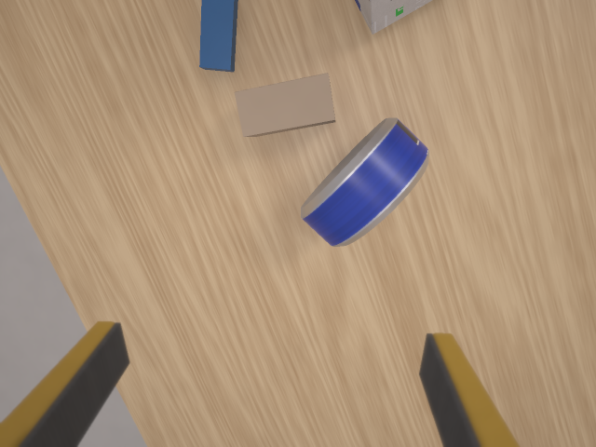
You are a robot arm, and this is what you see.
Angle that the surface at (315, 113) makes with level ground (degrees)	0 deg
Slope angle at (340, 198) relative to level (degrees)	16 deg
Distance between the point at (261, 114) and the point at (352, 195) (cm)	8.7 centimetres
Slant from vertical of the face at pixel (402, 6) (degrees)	17 deg
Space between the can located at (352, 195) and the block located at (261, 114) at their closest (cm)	2.2 centimetres
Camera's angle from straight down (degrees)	15 deg
